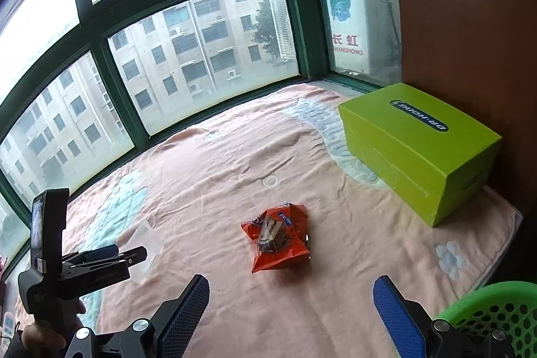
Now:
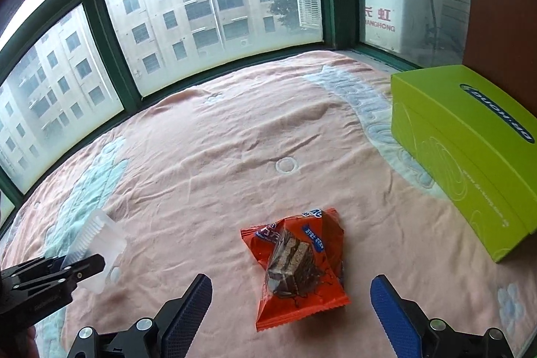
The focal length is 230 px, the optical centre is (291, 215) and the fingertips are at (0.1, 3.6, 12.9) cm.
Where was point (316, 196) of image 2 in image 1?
[291, 198]
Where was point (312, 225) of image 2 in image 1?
[284, 211]
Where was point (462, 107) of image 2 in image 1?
[388, 119]
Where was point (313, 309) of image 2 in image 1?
[286, 258]
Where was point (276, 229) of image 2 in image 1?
[262, 217]
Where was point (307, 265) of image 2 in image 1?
[281, 234]
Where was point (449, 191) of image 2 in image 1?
[389, 182]
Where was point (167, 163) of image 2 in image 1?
[182, 188]
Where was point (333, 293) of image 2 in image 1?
[299, 249]
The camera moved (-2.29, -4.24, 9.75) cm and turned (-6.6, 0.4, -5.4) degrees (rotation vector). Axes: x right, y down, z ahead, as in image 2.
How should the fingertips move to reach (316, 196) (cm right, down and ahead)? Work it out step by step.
Match in image 1: (291, 198)
Lens distortion: small
Corrected for the turn = (291, 198) rotated by (6.6, -0.4, 5.4) degrees = (292, 171)
Parallax in y = 171 - 196 = -25 px
Pixels from centre = 171 - 215 = -44 px
Depth = (focal length * move down - pixels from centre * move ahead) / parallax = (230 * (-4.24) - (-44) * 9.75) / (-25) = (-975.2 - (-429)) / (-25) = -546.2 / (-25) = 21.8 cm
Right of the camera = (x - centre x) * depth / focal length = (316 - 291) * 21.8 / 230 = 2.4 cm
Down from the camera = (y - centre y) * depth / focal length = (196 - 215) * 21.8 / 230 = -1.8 cm
Offset = (right, down, depth) - fingertips = (2.4, -1.8, 21.8) - (0.1, 3.6, 12.9) = (2.3, -5.4, 8.9) cm
Is that point where the fingertips would close? no
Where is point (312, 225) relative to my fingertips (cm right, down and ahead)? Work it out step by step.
Match in image 1: (284, 211)
Lens distortion: small
Corrected for the turn = (284, 211) rotated by (6.6, -0.4, 5.4) degrees = (284, 184)
Parallax in y = 184 - 225 = -41 px
Pixels from centre = 184 - 215 = -31 px
Depth = (focal length * move down - pixels from centre * move ahead) / parallax = (230 * (-4.24) - (-31) * 9.75) / (-41) = (-975.2 - (-302.25)) / (-41) = -672.95 / (-41) = 16.4 cm
Right of the camera = (x - centre x) * depth / focal length = (312 - 291) * 16.4 / 230 = 1.5 cm
Down from the camera = (y - centre y) * depth / focal length = (225 - 215) * 16.4 / 230 = 0.7 cm
Offset = (right, down, depth) - fingertips = (1.5, 0.7, 16.4) - (0.1, 3.6, 12.9) = (1.4, -2.9, 3.5) cm
Is that point where the fingertips would close? no
